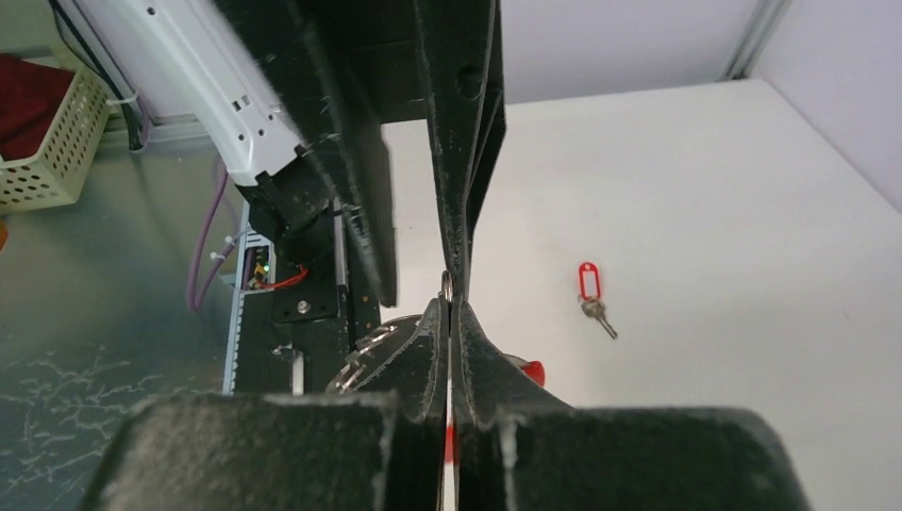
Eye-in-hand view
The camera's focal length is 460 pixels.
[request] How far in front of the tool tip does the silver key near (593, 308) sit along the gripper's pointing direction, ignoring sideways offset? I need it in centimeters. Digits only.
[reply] 19.9
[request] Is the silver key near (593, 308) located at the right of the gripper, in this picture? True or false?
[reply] true
